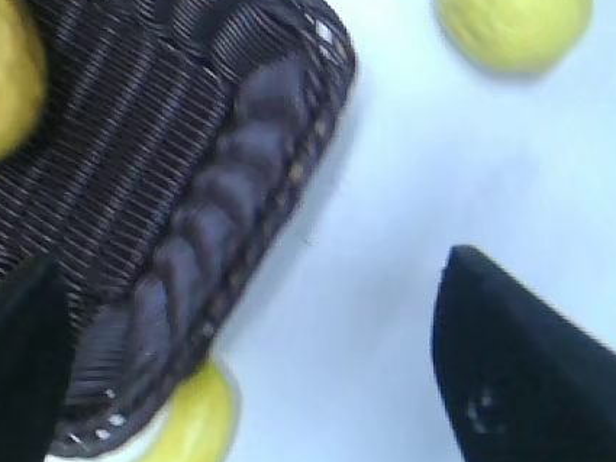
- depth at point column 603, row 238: 14 in
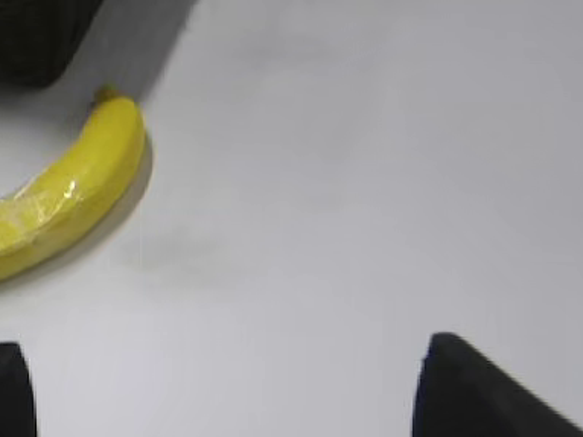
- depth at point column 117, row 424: 13 in
